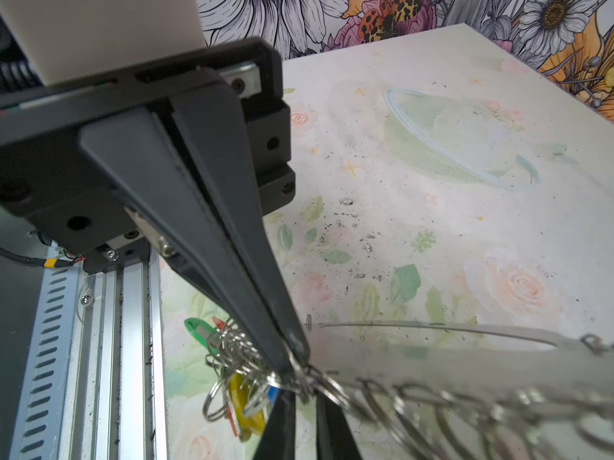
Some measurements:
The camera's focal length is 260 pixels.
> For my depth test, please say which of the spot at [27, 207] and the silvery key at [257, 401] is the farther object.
The silvery key at [257, 401]
